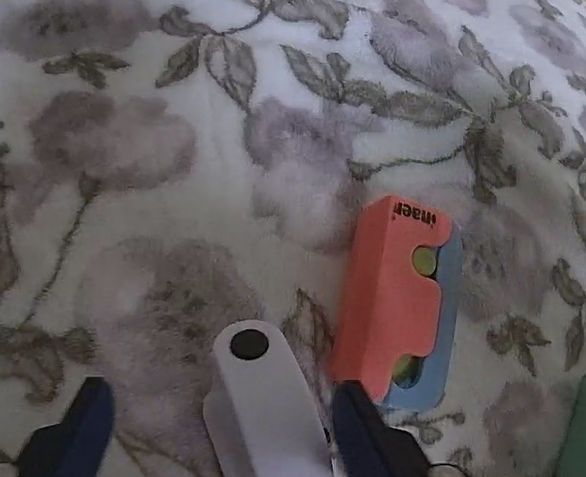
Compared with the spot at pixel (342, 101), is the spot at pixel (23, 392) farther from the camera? No.
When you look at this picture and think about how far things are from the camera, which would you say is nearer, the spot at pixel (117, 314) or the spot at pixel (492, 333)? The spot at pixel (117, 314).
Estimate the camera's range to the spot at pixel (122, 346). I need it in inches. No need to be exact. 5 inches.
